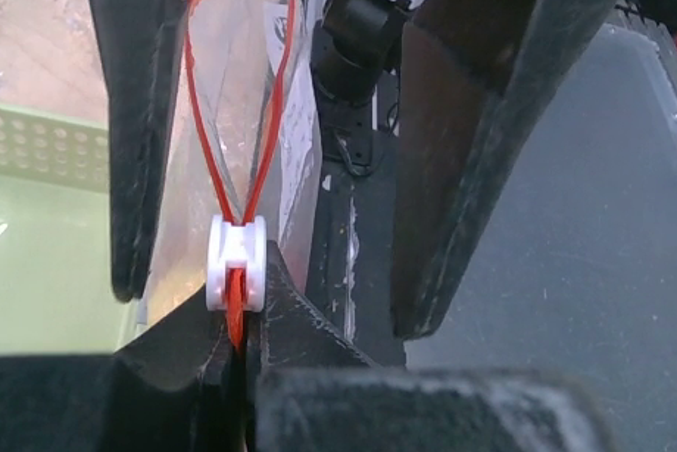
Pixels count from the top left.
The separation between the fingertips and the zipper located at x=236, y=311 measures 2.0 inches.
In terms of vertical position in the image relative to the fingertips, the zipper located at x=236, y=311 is further down.
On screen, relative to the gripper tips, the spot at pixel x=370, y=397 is lower.
